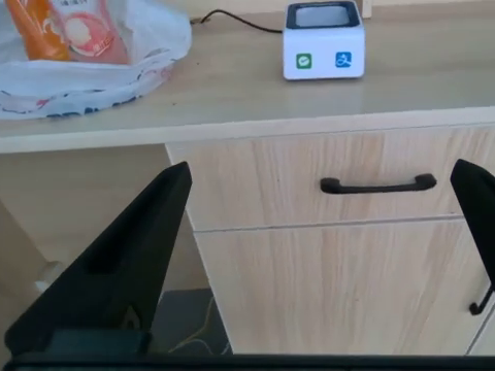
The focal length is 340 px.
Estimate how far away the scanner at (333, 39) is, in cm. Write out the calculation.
Real span ≈ 9.5 cm
Edge pixels: (283, 41), (365, 39)
Span in the image = √((365 − 283)² + (41 − 39)²) = 82 px
Distance = focal length × real span ÷ span in the image = 340 × 9.5 ÷ 82 = 39.4 cm
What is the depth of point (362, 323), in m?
0.620
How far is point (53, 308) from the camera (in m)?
0.065
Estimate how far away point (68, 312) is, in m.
0.064
